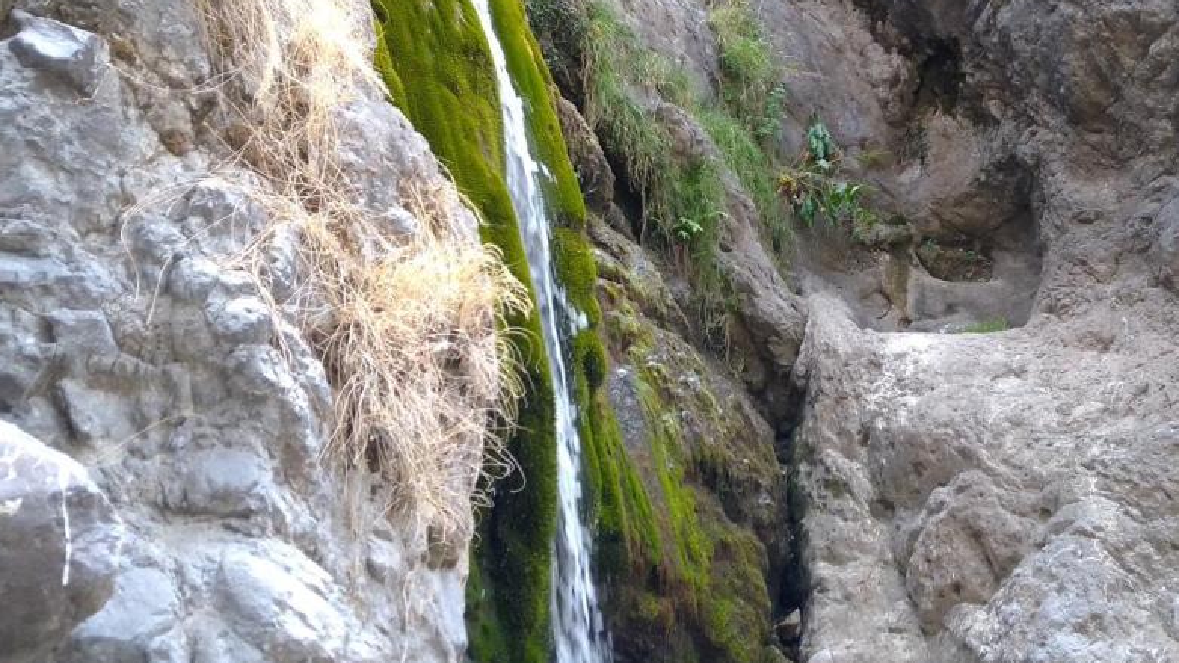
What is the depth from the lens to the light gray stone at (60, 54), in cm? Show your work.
Edges: (8, 38), (100, 72)
Physical size across the view ≈ 24.1 cm
Apparent size = √((100 − 8)² + (72 − 38)²) = 98 px
Focal length ≈ 1510 px
Distance from the camera = focal length × physical size / apparent size = 1510 × 24.1 / 98 = 371.3 cm
